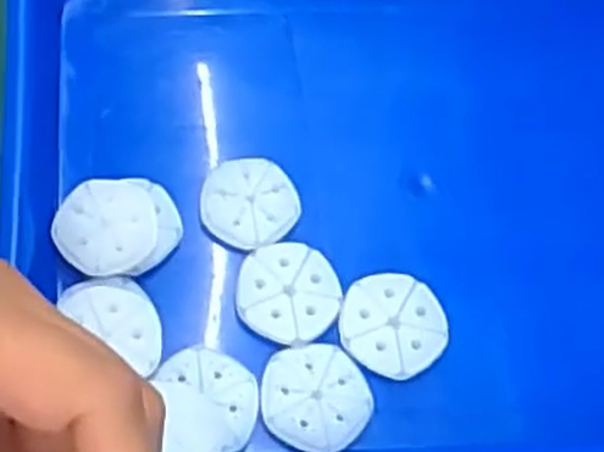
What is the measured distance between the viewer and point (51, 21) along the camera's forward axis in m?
0.40

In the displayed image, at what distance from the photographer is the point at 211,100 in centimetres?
39.1

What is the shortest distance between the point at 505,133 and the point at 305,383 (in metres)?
0.14

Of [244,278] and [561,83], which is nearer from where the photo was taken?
[244,278]

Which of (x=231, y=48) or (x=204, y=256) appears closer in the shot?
(x=204, y=256)

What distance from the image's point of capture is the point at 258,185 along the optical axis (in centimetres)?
36.5

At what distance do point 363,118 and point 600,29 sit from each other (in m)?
0.12

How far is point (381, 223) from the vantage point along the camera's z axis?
37.7cm

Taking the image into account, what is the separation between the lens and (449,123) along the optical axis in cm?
40.1

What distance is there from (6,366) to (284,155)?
0.643 ft

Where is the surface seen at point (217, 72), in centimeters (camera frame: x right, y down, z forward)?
(-3.7, -6.6, 39.8)

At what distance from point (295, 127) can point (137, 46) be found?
7.9cm

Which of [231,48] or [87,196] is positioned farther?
[231,48]

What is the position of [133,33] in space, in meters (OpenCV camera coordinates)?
(-0.075, -0.086, 0.405)

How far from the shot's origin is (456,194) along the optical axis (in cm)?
38.9

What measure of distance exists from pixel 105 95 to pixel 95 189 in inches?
2.25

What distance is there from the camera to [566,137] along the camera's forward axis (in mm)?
409

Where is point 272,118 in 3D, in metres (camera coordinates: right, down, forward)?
(-0.013, -0.046, 0.394)

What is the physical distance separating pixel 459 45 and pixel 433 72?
19 millimetres

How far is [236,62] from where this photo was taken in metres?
0.40

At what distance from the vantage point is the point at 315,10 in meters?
0.42
